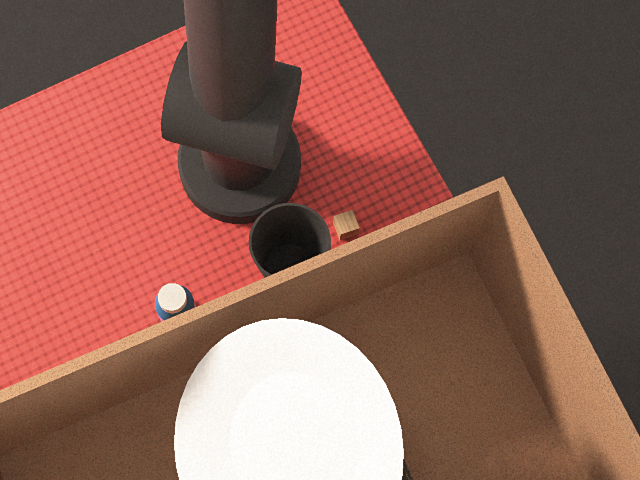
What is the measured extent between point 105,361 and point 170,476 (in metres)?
0.227

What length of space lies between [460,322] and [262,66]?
1.351 ft

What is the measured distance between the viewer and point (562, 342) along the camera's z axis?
1.180 meters

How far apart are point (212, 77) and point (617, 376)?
1.367 metres

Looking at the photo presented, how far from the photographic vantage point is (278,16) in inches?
58.01

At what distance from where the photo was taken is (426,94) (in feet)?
7.900

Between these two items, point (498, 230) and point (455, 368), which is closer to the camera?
point (498, 230)

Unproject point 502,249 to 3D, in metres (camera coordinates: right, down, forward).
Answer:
(0.191, 0.010, 1.247)

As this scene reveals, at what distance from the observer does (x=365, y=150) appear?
56.05 inches

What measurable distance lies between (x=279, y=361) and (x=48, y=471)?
13.18 inches

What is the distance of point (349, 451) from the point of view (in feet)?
3.629

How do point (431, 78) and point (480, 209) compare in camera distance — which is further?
point (431, 78)

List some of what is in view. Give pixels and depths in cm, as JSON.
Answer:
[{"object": "cup", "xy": [287, 237], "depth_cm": 136.5}]

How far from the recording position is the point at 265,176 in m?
1.365

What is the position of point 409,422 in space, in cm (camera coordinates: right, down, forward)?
(9.9, 20.3, 132.6)

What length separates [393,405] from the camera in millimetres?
1068

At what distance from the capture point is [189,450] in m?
1.164

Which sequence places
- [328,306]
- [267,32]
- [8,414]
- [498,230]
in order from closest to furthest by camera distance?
[267,32] → [8,414] → [498,230] → [328,306]
